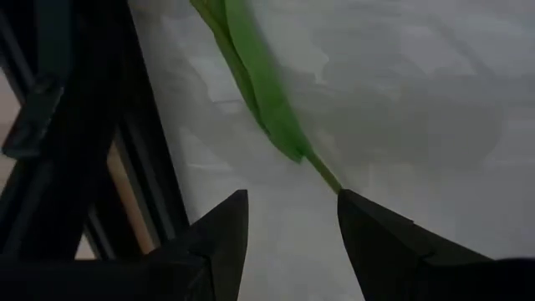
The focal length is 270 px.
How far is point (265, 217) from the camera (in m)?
0.16
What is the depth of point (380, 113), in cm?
12.0
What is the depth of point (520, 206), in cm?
12.3
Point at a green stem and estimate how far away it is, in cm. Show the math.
Location: (263, 92)
Edge pixels: (246, 105), (282, 86)
Apparent size = sqrt((282 - 246)**2 + (105 - 86)**2) = 41 px
Physical size ~ 1.8 cm
Depth = focal length * physical size / apparent size = 270 * 1.8 / 41 = 11.9 cm
